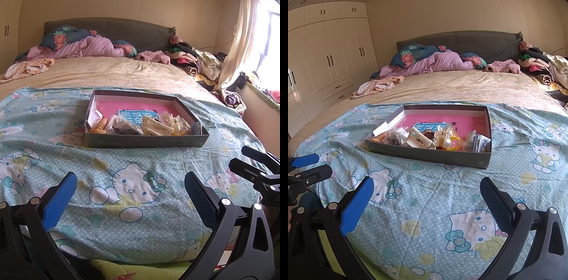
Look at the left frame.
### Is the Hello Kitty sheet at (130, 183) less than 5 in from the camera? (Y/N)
N

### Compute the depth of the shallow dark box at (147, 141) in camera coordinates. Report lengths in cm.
Roughly 27 cm.

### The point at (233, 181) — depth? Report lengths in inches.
It's roughly 10 in from the lens.

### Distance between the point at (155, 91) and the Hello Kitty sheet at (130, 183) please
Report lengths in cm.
Looks like 45 cm.

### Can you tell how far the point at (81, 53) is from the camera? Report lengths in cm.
Roughly 113 cm.

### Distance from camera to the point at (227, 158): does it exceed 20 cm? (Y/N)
Y

